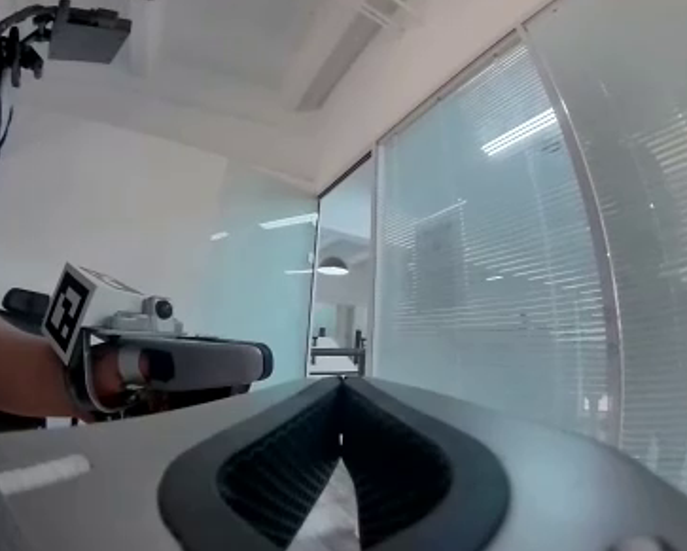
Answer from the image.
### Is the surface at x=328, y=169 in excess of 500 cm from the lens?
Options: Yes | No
No

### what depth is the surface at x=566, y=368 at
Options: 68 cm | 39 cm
68 cm

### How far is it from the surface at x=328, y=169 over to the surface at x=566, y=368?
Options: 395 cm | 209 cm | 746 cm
209 cm

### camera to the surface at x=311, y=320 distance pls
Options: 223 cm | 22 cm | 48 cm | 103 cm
223 cm

